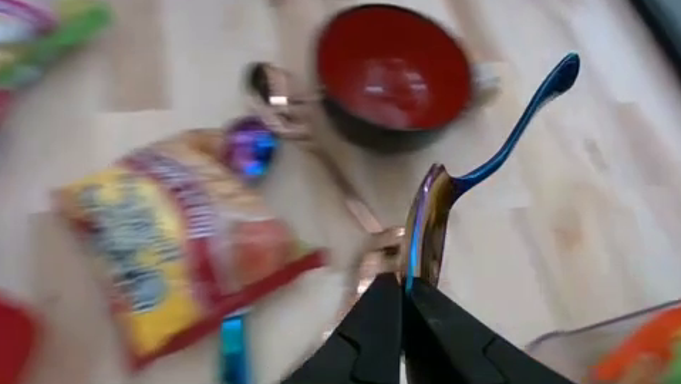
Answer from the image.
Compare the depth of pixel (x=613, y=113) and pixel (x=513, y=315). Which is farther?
pixel (x=613, y=113)
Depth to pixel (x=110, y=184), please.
approx. 0.269 m
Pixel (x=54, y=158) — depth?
approx. 0.317 m
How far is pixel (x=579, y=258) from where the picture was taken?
approx. 0.345 m
